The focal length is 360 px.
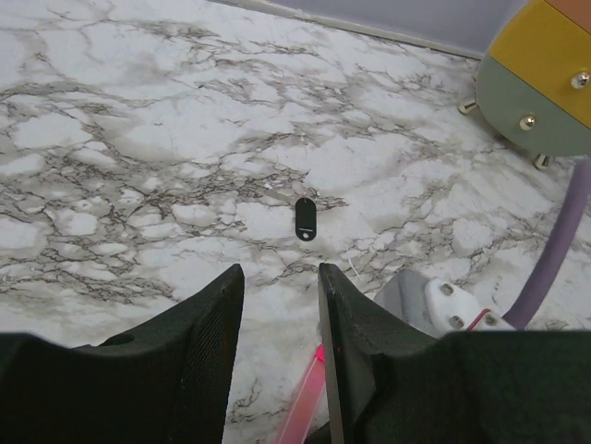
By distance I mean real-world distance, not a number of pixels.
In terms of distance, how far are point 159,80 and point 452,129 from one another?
418mm

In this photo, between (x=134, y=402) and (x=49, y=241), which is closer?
(x=134, y=402)

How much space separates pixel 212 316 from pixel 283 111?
38.0 centimetres

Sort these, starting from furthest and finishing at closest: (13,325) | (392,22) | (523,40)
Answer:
(392,22) > (523,40) > (13,325)

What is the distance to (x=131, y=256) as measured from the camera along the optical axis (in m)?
0.29

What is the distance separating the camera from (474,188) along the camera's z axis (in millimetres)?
497

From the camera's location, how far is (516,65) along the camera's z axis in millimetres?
486

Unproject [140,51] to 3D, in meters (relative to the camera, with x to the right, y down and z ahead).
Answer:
(-0.178, -0.197, 0.403)

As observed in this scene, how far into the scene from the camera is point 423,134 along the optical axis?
514 millimetres

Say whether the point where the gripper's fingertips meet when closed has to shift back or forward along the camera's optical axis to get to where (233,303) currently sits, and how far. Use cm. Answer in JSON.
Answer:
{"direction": "back", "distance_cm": 3.0}

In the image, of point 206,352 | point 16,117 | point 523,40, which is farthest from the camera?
point 523,40

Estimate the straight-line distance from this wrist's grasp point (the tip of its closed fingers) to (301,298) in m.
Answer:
0.18

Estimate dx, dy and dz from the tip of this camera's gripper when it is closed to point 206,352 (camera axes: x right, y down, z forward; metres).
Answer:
(-0.014, 0.011, -0.065)

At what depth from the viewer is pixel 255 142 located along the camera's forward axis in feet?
1.30

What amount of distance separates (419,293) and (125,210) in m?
0.26

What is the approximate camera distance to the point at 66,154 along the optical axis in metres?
0.31

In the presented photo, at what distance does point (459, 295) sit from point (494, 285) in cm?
30.4

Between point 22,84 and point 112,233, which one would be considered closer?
point 112,233

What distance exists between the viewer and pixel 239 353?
0.938 ft

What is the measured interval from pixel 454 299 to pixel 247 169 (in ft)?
0.87

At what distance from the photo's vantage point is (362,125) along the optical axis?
477 millimetres

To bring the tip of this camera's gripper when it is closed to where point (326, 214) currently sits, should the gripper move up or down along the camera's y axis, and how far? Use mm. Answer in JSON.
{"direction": "up", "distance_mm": 32}

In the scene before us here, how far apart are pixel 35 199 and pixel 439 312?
30.8cm

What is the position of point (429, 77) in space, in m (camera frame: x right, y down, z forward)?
(0.219, -0.250, 0.602)

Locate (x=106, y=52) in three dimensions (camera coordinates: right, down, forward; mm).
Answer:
(-207, -187, 385)

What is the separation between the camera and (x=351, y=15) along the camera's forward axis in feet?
2.00

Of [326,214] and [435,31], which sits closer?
[326,214]
